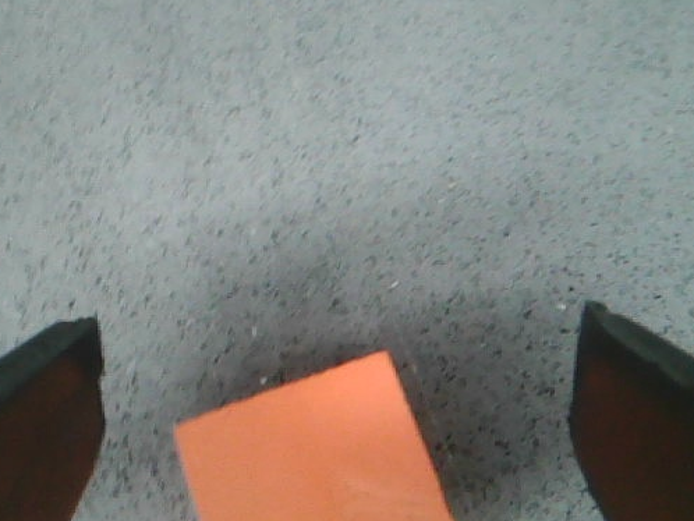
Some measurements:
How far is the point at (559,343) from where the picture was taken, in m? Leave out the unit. 0.256
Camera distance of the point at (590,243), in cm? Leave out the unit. 27.2
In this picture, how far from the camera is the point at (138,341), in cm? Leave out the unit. 24.3
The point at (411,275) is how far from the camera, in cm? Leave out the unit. 26.1
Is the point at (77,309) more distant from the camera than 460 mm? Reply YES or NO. NO
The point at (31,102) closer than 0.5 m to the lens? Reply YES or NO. YES
